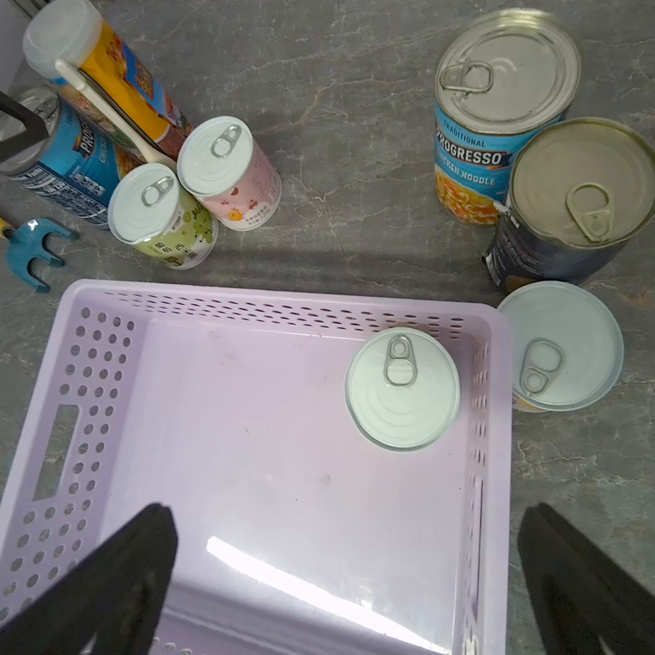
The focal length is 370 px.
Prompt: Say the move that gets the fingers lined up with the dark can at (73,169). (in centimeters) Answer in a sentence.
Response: The gripper is lined up with the dark can at (73,169) once it moves 23.8 centimetres to the left and 5.4 centimetres up.

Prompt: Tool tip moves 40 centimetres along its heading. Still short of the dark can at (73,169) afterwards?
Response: No

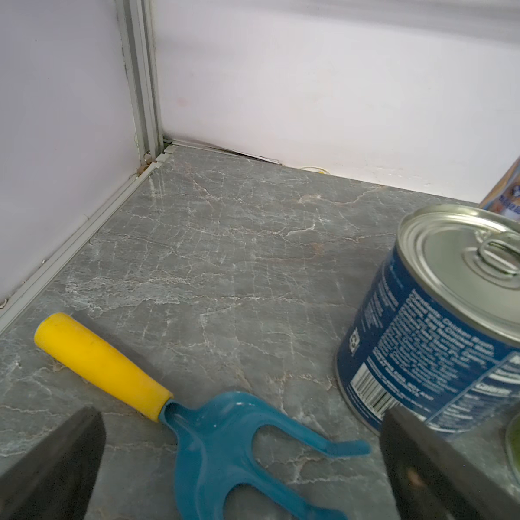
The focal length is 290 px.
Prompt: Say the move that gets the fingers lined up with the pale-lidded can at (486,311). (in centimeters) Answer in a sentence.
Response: The gripper is lined up with the pale-lidded can at (486,311) once it moves 9.8 centimetres to the right and 1.8 centimetres up.

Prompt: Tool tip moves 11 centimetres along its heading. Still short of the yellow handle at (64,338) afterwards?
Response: No

